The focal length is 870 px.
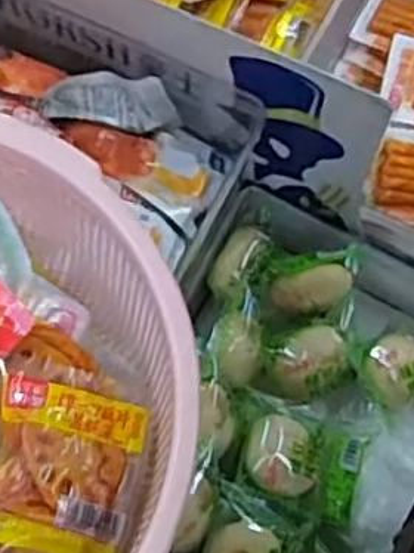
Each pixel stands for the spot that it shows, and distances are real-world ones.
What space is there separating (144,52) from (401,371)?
0.289 meters

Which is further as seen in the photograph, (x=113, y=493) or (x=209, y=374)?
(x=209, y=374)

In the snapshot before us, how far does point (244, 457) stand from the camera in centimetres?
61.3

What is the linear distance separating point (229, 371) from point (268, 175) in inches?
5.87

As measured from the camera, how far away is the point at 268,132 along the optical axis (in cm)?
62.2

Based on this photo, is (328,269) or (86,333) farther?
(328,269)

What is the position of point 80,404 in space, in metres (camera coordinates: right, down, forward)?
(-0.065, 0.066, 0.446)

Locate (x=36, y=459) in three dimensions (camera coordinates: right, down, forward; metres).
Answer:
(-0.085, 0.090, 0.423)

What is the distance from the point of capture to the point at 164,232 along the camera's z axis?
59.4 centimetres

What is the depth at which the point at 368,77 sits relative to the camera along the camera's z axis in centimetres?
74.1

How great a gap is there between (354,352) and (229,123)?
189 millimetres

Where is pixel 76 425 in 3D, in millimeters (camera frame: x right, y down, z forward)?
(-67, 75, 439)

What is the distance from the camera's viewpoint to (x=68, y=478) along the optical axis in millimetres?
425

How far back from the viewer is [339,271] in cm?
66.2

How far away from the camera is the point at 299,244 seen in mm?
692

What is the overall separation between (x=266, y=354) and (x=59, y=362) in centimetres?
22.8

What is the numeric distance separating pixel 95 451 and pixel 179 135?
0.278 metres

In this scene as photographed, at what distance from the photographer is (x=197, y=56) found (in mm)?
591

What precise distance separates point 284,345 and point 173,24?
0.765ft

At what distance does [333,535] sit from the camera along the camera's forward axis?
2.010 ft
